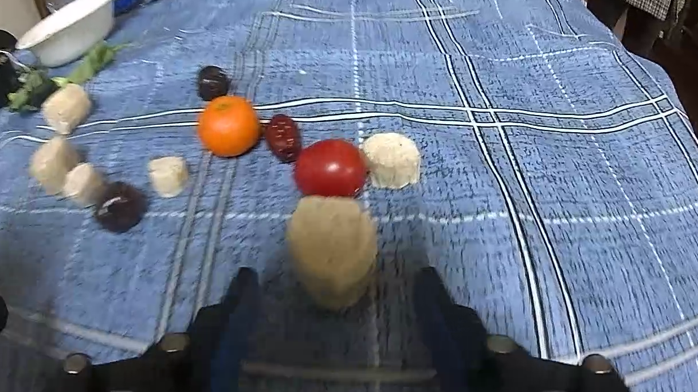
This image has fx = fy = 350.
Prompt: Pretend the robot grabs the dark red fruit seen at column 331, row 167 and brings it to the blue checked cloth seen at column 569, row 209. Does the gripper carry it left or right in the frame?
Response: right

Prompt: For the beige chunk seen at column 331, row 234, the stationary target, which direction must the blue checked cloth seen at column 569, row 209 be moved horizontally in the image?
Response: left

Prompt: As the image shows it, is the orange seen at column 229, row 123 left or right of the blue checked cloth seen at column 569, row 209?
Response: left

